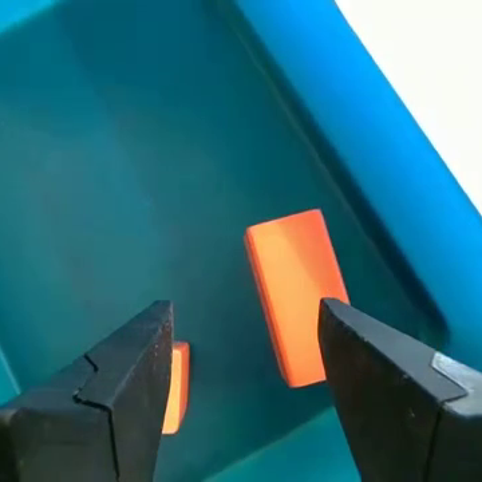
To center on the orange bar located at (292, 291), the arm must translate right.
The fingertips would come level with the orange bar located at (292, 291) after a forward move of 45 millimetres.
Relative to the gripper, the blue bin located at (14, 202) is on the left.
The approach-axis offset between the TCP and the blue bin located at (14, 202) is 101 millimetres.
